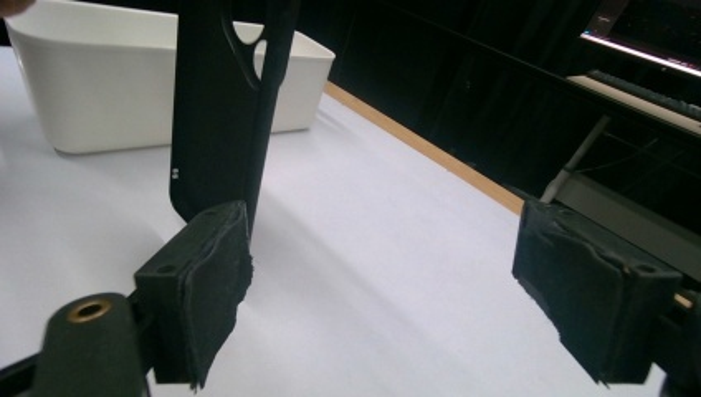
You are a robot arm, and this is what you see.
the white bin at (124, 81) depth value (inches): 10.9
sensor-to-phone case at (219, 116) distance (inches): 7.1
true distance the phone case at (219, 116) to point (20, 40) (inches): 6.8
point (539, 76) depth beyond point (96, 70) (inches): 29.6
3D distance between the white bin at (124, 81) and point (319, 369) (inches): 10.1
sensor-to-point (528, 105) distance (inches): 73.6
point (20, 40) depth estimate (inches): 9.3
